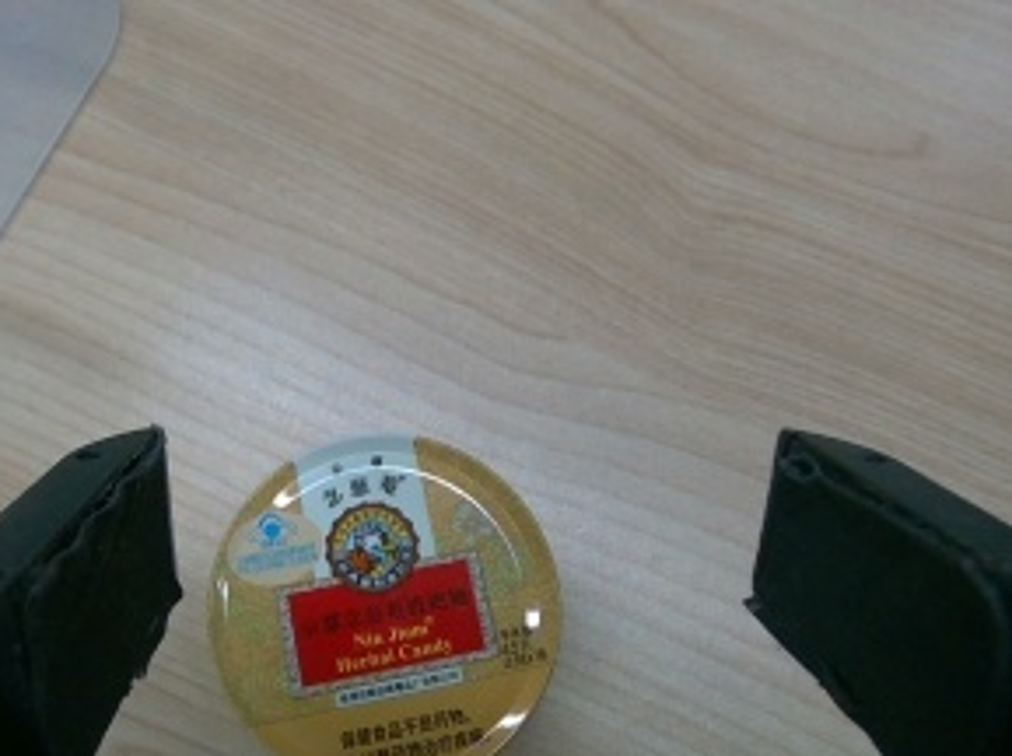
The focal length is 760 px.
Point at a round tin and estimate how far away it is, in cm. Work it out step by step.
Location: (386, 617)
Endpoints: (211, 616), (558, 616)
Size in the image = 558 − 211 = 347 px
Actual size ≈ 6.6 cm
Depth = focal length × actual size ÷ size in the image = 760 × 6.6 ÷ 347 = 14.5 cm
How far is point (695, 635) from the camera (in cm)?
17.1
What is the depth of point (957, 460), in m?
0.18
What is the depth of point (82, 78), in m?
0.20
